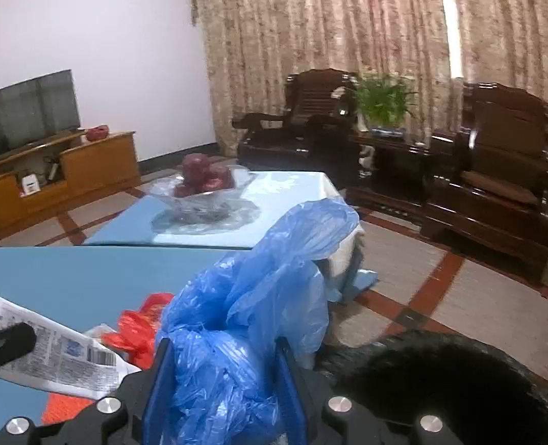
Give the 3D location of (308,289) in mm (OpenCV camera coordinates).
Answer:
(13, 24, 112)

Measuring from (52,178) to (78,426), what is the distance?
10.967 ft

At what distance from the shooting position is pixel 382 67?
225.4cm

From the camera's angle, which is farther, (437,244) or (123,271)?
(437,244)

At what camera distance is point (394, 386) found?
0.303 metres

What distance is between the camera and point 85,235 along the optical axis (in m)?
1.959

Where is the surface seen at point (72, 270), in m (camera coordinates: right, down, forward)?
(-0.407, 0.090, 0.537)

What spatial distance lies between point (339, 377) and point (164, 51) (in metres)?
4.021

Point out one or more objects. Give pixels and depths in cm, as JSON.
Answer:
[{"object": "sheet", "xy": [54, 351], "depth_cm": 14.3}, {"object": "black bin", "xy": [452, 392], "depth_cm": 29.5}, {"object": "crumpled blue plastic bag", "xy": [248, 326], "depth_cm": 11.1}]

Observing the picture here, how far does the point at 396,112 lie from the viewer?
1852 millimetres

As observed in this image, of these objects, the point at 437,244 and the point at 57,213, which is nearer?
the point at 437,244

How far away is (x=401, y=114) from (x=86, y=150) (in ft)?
9.012

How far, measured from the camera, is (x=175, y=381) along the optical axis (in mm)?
96

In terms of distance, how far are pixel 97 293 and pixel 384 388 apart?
1.526ft

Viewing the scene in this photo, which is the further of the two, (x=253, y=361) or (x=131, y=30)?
(x=131, y=30)

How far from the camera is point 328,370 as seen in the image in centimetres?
28.1

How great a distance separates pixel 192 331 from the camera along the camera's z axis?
11.5 centimetres

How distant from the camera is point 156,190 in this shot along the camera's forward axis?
2.345ft
